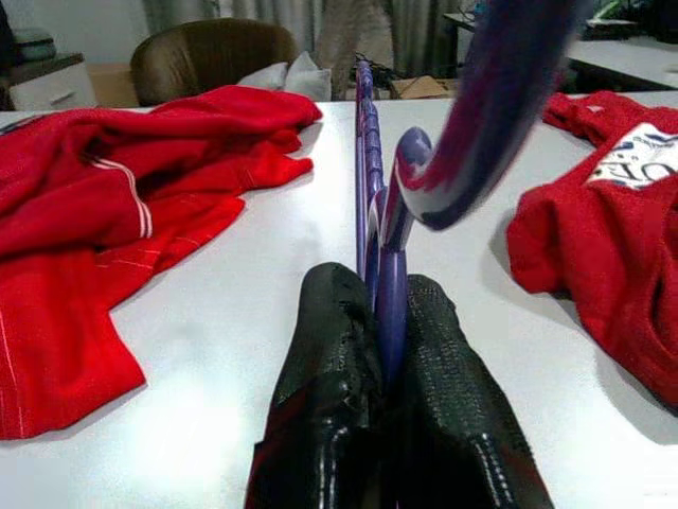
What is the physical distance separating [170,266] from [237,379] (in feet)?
0.416

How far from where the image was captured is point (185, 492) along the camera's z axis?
0.585 feet

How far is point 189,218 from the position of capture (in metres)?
0.355

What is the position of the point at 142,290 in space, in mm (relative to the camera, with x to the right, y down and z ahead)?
(-135, 26, 295)

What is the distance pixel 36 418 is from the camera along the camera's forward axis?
0.201 meters

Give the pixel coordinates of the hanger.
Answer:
[364,180]

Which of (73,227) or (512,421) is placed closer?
(512,421)

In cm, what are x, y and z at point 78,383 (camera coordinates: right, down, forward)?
(-13.0, 6.6, 21.5)

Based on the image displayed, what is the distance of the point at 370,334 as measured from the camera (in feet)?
0.232

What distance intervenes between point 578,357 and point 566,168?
0.291 meters

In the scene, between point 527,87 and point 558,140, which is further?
point 558,140

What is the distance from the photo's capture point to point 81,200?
0.279 metres

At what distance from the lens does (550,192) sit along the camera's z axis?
29.8cm

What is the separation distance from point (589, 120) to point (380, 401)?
58.2cm

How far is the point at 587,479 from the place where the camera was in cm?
17.9

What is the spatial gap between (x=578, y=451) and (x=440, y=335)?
167mm

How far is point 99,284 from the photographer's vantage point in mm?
278

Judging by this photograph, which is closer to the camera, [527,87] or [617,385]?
[527,87]
